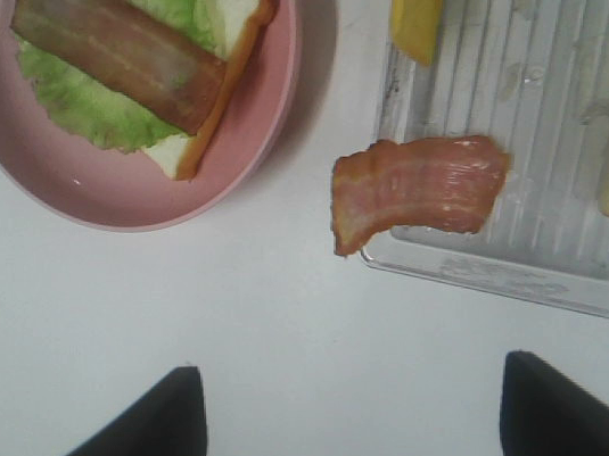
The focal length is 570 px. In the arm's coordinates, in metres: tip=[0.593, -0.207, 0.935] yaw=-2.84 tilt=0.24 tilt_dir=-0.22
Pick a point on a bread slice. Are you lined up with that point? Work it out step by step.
Bread slice: pixel (240, 19)
Where the gripper would land: (408, 225)
Error right in the image ≈ -0.086 m
Error up in the image ≈ 0.102 m
Image right, in the arm's axes = (cos(yaw), sin(yaw)) = (cos(-2.84), sin(-2.84)) = (-0.955, -0.297)
Image up, in the arm's axes = (-sin(yaw), cos(yaw)) = (0.297, -0.955)
Move = error right * image right + error up * image up = -0.086 * (-0.955, -0.297) + 0.102 * (0.297, -0.955) = (0.112, -0.072) m
Goal = tip + move = (0.593, -0.207) + (0.112, -0.072) = (0.705, -0.279) m
Distance to move = sqrt(0.112^2 + (-0.072)^2) = 0.133 m
Lined up (within 0.02 m)? 0.133 >= 0.02, so no
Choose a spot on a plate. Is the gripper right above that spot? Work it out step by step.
Plate: pixel (100, 188)
Where the gripper would land: (408, 225)
Error right in the image ≈ -0.179 m
Error up in the image ≈ 0.014 m
Image right, in the arm's axes = (cos(yaw), sin(yaw)) = (cos(-2.84), sin(-2.84)) = (-0.955, -0.297)
Image up, in the arm's axes = (-sin(yaw), cos(yaw)) = (0.297, -0.955)
Move = error right * image right + error up * image up = -0.179 * (-0.955, -0.297) + 0.014 * (0.297, -0.955) = (0.175, 0.040) m
Goal = tip + move = (0.593, -0.207) + (0.175, 0.040) = (0.768, -0.167) m
Distance to move = sqrt(0.175^2 + 0.040^2) = 0.180 m
Lined up (within 0.02 m)? 0.180 >= 0.02, so no
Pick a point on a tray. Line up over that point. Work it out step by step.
Tray: pixel (526, 73)
Where the gripper would land: (408, 225)
Error right in the image ≈ 0.053 m
Error up in the image ≈ 0.078 m
Image right, in the arm's axes = (cos(yaw), sin(yaw)) = (cos(-2.84), sin(-2.84)) = (-0.955, -0.297)
Image up, in the arm's axes = (-sin(yaw), cos(yaw)) = (0.297, -0.955)
Move = error right * image right + error up * image up = 0.053 * (-0.955, -0.297) + 0.078 * (0.297, -0.955) = (-0.027, -0.090) m
Goal = tip + move = (0.593, -0.207) + (-0.027, -0.090) = (0.566, -0.297) m
Distance to move = sqrt((-0.027)^2 + (-0.090)^2) = 0.094 m
Lined up already (within 0.02 m)? 0.094 >= 0.02, so no
